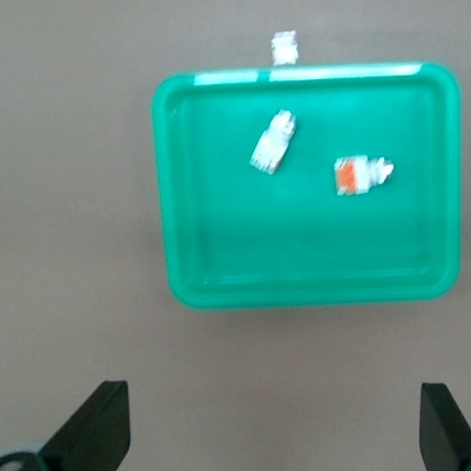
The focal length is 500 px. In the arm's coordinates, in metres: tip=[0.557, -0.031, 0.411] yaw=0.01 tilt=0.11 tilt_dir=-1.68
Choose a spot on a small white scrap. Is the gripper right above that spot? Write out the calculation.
Small white scrap: at (285, 49)
Going straight down, the gripper lands at: (303, 192)
Offset right in the image ≈ -0.017 m
Offset up in the image ≈ 0.158 m
Image right, in the arm's axes = (cos(yaw), sin(yaw)) = (cos(0.01), sin(0.01)) = (1.000, 0.010)
Image up, in the arm's axes = (-sin(yaw), cos(yaw)) = (-0.010, 1.000)
Move = offset right × image right + offset up × image up = -0.017 × (1.000, 0.010) + 0.158 × (-0.010, 1.000) = (-0.019, 0.158) m
New position = tip + move = (0.557, -0.031) + (-0.019, 0.158) = (0.538, 0.127) m
Length of the move = √((-0.019)² + 0.158²) = 0.159 m
Lined up (within 0.02 m)? 0.159 ≥ 0.02, so no
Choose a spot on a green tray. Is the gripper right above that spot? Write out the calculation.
Green tray: at (304, 292)
Going straight down, the gripper lands at: (303, 192)
Offset right in the image ≈ -0.001 m
Offset up in the image ≈ -0.114 m
Image right, in the arm's axes = (cos(yaw), sin(yaw)) = (cos(0.01), sin(0.01)) = (1.000, 0.010)
Image up, in the arm's axes = (-sin(yaw), cos(yaw)) = (-0.010, 1.000)
Move = offset right × image right + offset up × image up = -0.001 × (1.000, 0.010) + (-0.114) × (-0.010, 1.000) = (0.000, -0.114) m
New position = tip + move = (0.557, -0.031) + (0.000, -0.114) = (0.557, -0.145) m
Length of the move = √(0.000² + (-0.114)²) = 0.114 m
Lined up (within 0.02 m)? 0.114 ≥ 0.02, so no
